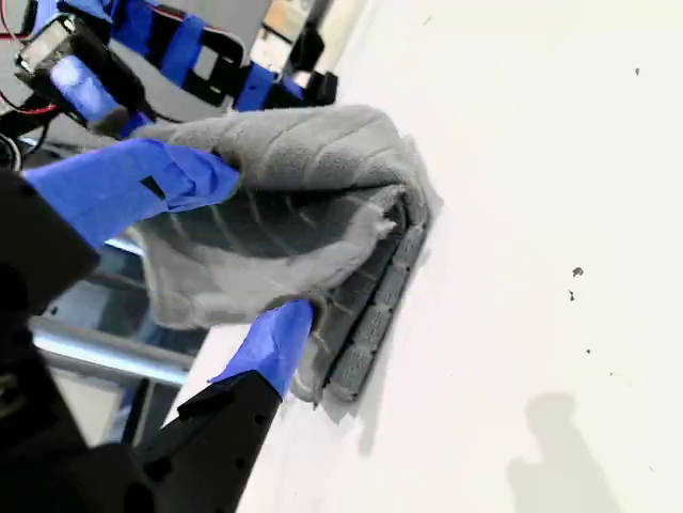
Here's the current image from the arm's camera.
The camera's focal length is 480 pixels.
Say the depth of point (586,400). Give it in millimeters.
142 mm

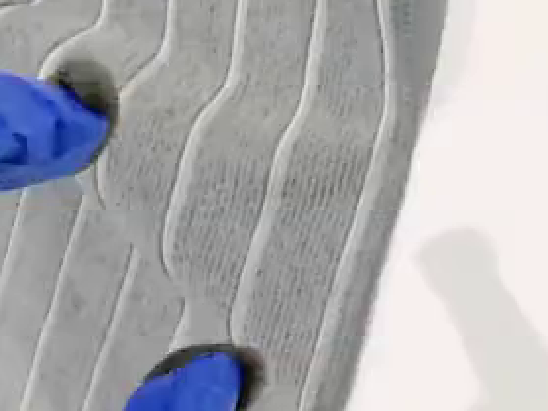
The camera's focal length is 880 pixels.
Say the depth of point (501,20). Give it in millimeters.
206 mm

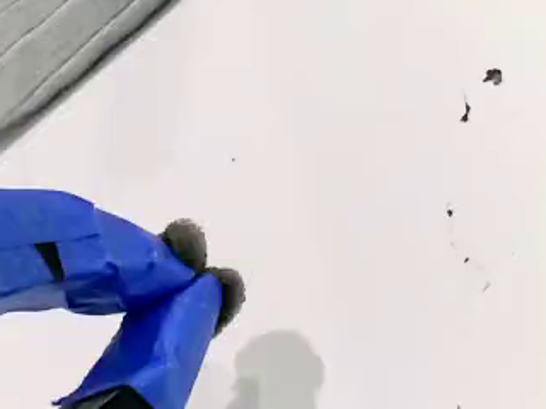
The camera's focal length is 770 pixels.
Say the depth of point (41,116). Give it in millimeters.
239 mm

